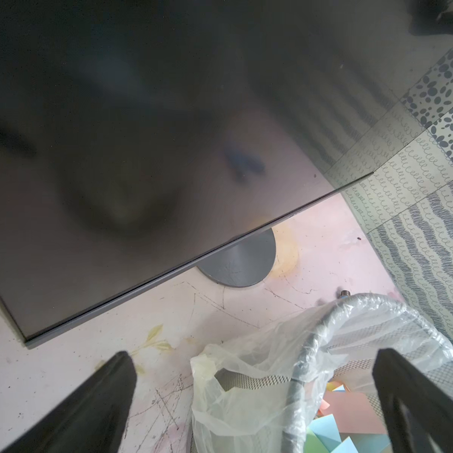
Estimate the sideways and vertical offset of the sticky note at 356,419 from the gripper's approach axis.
Shift 112 mm right and 221 mm down.
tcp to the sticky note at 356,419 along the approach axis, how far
The sticky note at 356,419: 95 mm.
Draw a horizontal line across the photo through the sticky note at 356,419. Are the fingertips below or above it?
In the photo, the fingertips are above the sticky note at 356,419.
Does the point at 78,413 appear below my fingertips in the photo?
Yes.
